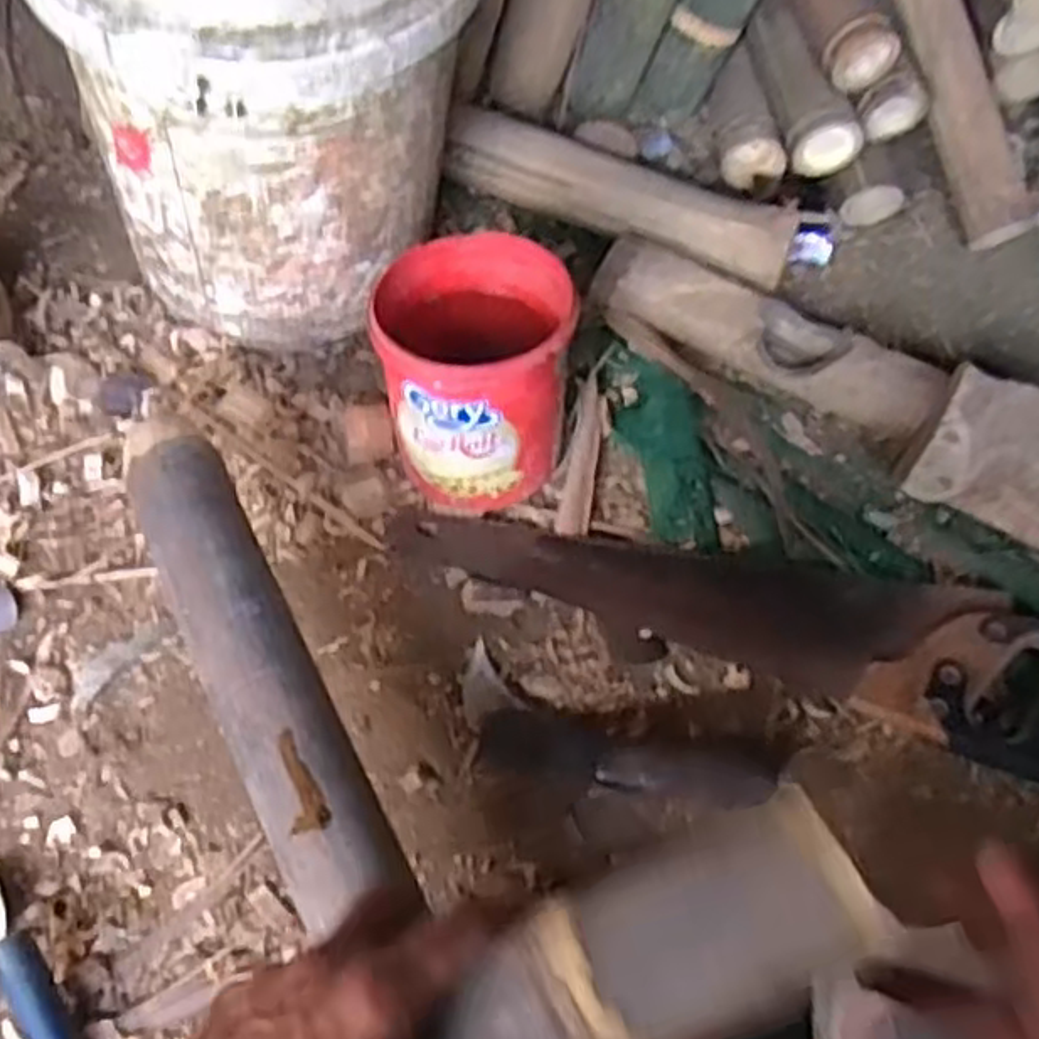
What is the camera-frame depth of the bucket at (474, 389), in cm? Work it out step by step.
Edges: (474, 232), (474, 514)
Actual span parallel to the image plane ≈ 21.4 cm
Span in the image = 514 - 232 = 282 px
Focal length ≈ 1040 px
Distance = focal length * actual span / span in the image = 1040 * 21.4 / 282 = 78.9 cm
